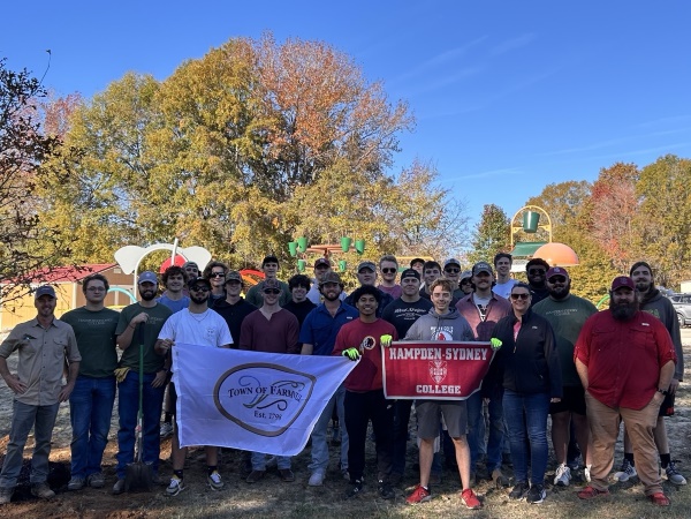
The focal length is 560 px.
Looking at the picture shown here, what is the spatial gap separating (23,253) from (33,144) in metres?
1.07

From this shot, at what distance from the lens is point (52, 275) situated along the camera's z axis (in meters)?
5.84

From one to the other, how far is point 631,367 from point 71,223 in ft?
94.1

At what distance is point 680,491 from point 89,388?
5764 millimetres

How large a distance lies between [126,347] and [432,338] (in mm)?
2977

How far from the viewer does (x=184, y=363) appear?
5418mm

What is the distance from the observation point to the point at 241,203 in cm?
2659

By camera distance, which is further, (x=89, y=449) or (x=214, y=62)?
(x=214, y=62)

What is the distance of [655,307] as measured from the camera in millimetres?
5723

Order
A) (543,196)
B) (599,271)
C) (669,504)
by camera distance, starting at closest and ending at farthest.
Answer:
(669,504)
(599,271)
(543,196)

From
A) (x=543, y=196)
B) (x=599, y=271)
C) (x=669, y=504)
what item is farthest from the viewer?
(x=543, y=196)

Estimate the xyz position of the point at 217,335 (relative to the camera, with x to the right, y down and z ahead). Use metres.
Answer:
(-1.28, 0.75, 5.58)

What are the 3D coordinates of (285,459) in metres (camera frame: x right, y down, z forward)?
(-0.63, 2.08, 5.83)

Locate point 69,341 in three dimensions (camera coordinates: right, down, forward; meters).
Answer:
(-2.63, 0.79, 5.33)

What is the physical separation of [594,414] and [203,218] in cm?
2500

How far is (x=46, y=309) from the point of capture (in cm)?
518

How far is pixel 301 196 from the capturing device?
26.7 metres

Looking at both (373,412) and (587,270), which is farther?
(587,270)

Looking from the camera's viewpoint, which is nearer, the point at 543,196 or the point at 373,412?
the point at 373,412

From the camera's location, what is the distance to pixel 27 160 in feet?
18.2

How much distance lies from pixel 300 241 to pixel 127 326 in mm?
13816

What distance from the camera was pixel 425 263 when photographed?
7.48 m

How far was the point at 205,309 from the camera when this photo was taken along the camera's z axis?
5.64m
